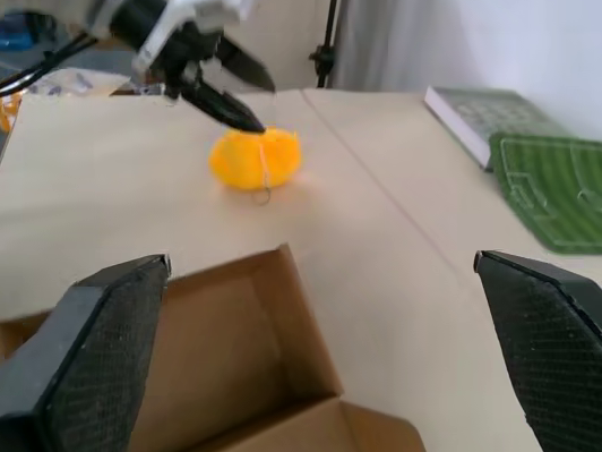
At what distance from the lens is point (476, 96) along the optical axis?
28.67 inches

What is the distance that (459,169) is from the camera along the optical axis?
56.7cm

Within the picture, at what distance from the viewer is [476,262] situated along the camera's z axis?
0.105 meters

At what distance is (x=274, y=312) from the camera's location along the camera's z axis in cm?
27.2

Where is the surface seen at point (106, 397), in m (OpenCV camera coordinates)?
(-0.030, 0.027, 0.070)

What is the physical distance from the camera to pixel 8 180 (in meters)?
0.436

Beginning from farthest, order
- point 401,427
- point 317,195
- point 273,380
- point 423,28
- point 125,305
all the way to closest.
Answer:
point 423,28 → point 317,195 → point 273,380 → point 401,427 → point 125,305

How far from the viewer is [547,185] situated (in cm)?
54.3

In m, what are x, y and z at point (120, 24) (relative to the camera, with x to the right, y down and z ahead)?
(-0.128, -0.143, 0.318)

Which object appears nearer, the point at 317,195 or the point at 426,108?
the point at 317,195

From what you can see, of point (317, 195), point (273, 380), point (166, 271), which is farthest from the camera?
point (317, 195)

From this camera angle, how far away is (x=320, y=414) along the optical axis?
217mm

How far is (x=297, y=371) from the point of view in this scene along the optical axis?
0.867 ft

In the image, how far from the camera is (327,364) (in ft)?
0.772

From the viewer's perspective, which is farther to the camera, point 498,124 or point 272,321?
point 498,124

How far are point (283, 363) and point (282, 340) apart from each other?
0.052ft

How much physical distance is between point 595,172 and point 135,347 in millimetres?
646

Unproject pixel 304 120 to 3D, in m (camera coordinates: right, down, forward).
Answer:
(0.006, -0.149, 0.634)

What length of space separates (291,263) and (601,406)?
0.194 m

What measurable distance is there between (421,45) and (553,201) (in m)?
0.655

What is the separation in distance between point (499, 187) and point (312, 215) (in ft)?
0.843

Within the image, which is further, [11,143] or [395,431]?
[11,143]

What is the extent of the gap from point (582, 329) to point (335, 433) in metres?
0.176
